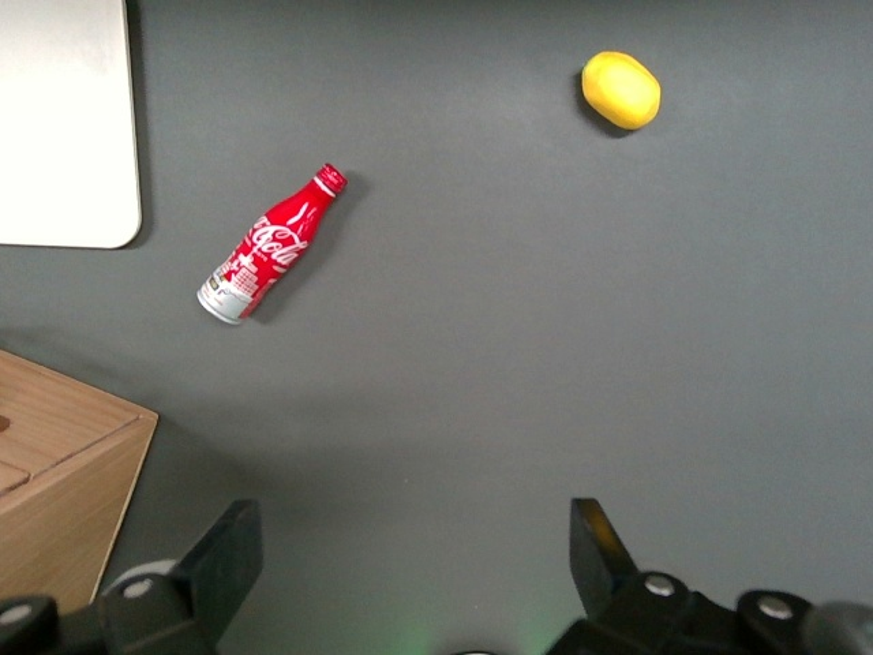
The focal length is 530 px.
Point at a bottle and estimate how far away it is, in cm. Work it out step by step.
Pixel: (280, 235)
Opposite edges: (214, 314), (336, 171)
Span in the image = sqrt((336 - 214)**2 + (314 - 171)**2) = 188 px
True span ~ 18.8 cm
Depth = focal length * true span / span in the image = 530 * 18.8 / 188 = 53.0 cm
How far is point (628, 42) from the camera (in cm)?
52.2
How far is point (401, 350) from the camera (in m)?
0.575
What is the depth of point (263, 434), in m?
0.591
